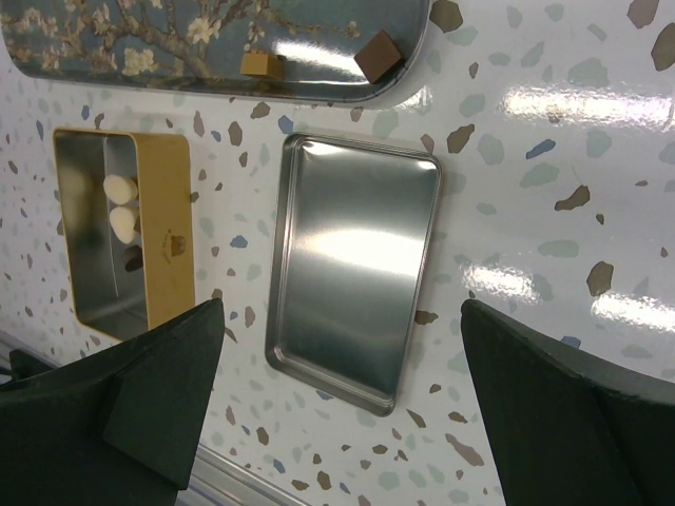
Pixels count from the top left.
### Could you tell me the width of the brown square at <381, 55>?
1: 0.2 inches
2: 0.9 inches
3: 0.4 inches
2

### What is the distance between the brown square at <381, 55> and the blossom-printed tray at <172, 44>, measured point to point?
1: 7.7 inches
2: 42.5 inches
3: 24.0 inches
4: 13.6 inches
1

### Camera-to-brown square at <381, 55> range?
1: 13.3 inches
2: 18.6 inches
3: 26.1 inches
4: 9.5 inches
4

